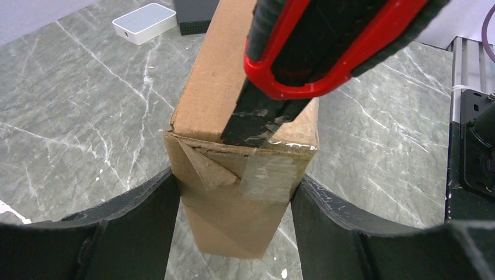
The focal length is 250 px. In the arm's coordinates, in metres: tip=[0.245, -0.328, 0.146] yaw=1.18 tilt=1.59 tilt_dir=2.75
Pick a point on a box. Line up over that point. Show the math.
Box: at (237, 181)
Where the gripper would land: (236, 171)
Gap right in the image ≈ 0.000 m
Gap up in the image ≈ -0.022 m
Image right, in the arm's axes = (cos(yaw), sin(yaw)) = (cos(1.18), sin(1.18)) = (0.381, 0.925)
Image up, in the arm's axes = (-sin(yaw), cos(yaw)) = (-0.925, 0.381)
Move = gap right × image right + gap up × image up = 0.000 × (0.381, 0.925) + (-0.022) × (-0.925, 0.381) = (0.020, -0.008) m
Target = tip + move = (0.245, -0.328) + (0.020, -0.008) = (0.265, -0.336) m
Distance to move = √(0.020² + (-0.008)²) = 0.022 m
Already lined up (within 0.02 m)? 0.022 ≥ 0.02, so no
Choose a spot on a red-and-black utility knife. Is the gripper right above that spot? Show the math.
Red-and-black utility knife: at (319, 41)
Where the gripper would land: (236, 171)
Gap right in the image ≈ 0.019 m
Gap up in the image ≈ -0.028 m (measured in the arm's xy plane; from this camera angle, the point appears above the landing spot)
Image right, in the arm's axes = (cos(yaw), sin(yaw)) = (cos(1.18), sin(1.18)) = (0.381, 0.925)
Image up, in the arm's axes = (-sin(yaw), cos(yaw)) = (-0.925, 0.381)
Move = gap right × image right + gap up × image up = 0.019 × (0.381, 0.925) + (-0.028) × (-0.925, 0.381) = (0.033, 0.007) m
Target = tip + move = (0.245, -0.328) + (0.033, 0.007) = (0.278, -0.321) m
Distance to move = √(0.033² + 0.007²) = 0.034 m
Lined up (within 0.02 m)? 0.034 ≥ 0.02, so no
